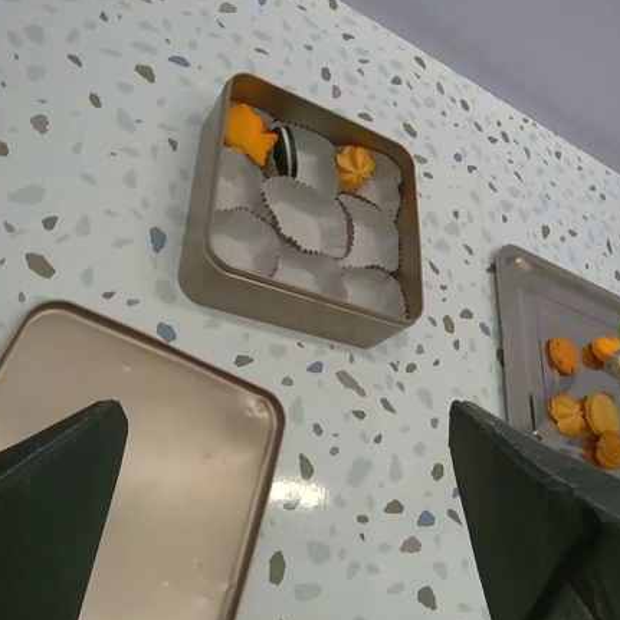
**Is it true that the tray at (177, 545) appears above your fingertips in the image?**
No.

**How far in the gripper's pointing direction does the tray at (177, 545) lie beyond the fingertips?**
About 1.7 in along the axis.

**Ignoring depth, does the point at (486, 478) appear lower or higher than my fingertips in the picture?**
The point at (486, 478) is lower in the picture.

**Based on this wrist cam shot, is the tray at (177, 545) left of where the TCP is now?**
yes

